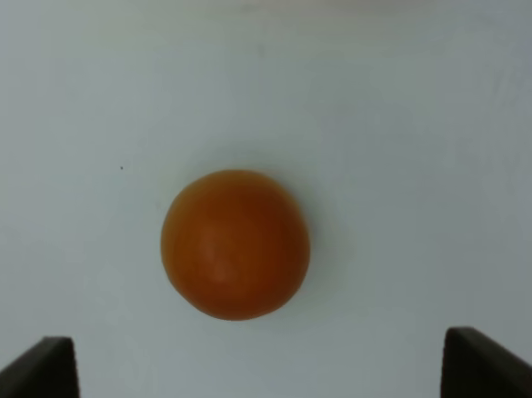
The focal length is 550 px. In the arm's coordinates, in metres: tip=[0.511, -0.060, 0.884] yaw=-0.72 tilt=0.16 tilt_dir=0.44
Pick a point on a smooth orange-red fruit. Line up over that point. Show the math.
Smooth orange-red fruit: at (235, 243)
Going straight down, the gripper lands at: (233, 233)
Error right in the image ≈ 0.001 m
Error up in the image ≈ -0.004 m
Image right, in the arm's axes = (cos(yaw), sin(yaw)) = (cos(-0.72), sin(-0.72)) = (0.752, -0.659)
Image up, in the arm's axes = (-sin(yaw), cos(yaw)) = (0.659, 0.752)
Move = error right × image right + error up × image up = 0.001 × (0.752, -0.659) + (-0.004) × (0.659, 0.752) = (-0.002, -0.004) m
Target = tip + move = (0.511, -0.060) + (-0.002, -0.004) = (0.509, -0.064) m
Distance to move = √((-0.002)² + (-0.004)²) = 0.004 m
Already lined up (within 0.02 m)? 0.004 < 0.02, so yes
